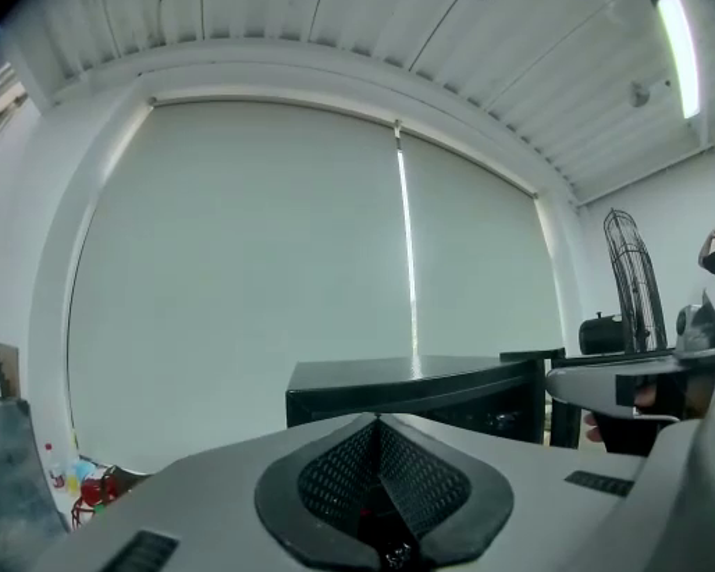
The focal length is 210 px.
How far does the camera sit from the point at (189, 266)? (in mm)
806
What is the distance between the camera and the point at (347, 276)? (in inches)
39.0
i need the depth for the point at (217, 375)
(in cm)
72.6
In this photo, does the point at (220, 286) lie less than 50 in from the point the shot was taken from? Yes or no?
yes
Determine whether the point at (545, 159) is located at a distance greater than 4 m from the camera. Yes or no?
no
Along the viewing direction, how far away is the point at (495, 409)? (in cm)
26.7
